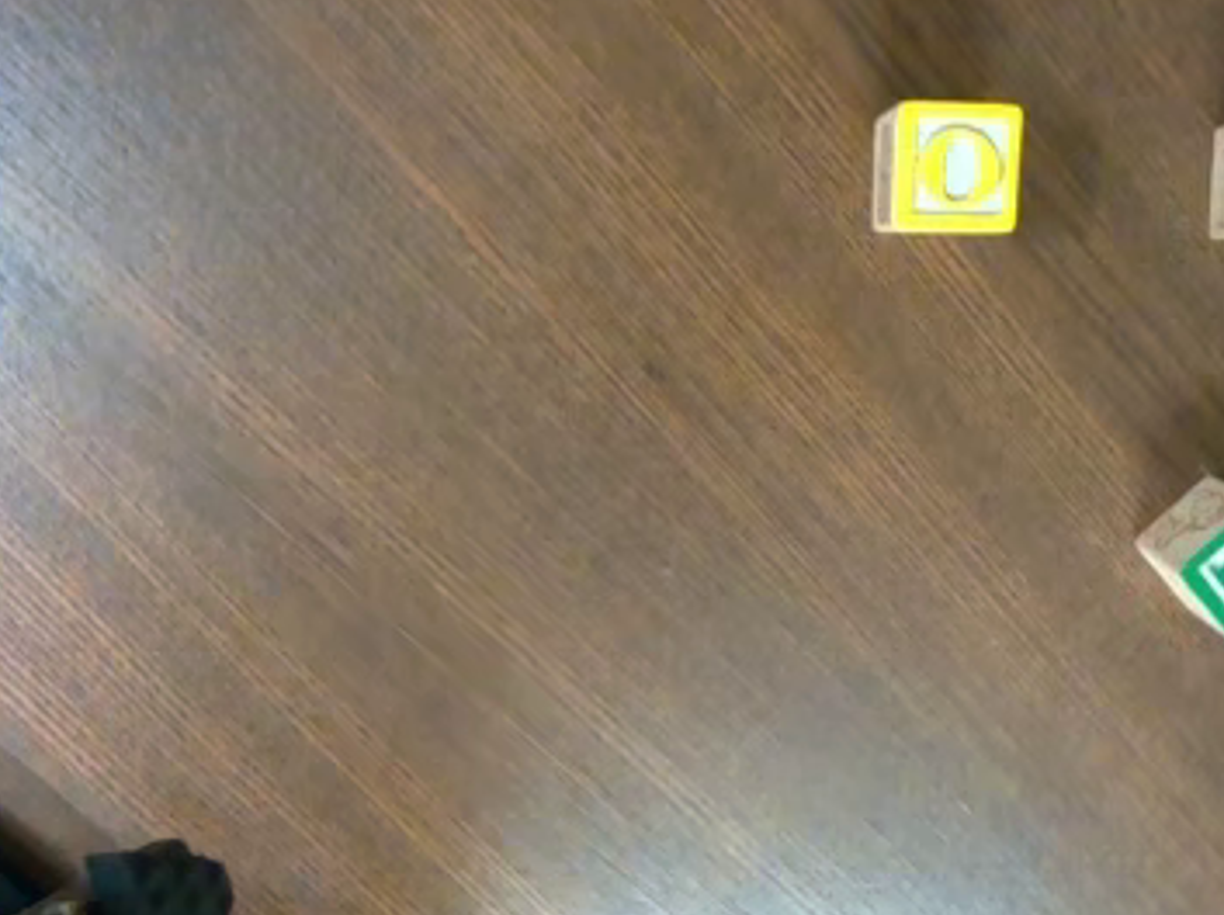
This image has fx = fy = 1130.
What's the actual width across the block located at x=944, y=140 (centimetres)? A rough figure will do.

4 cm

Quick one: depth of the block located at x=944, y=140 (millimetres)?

269 mm

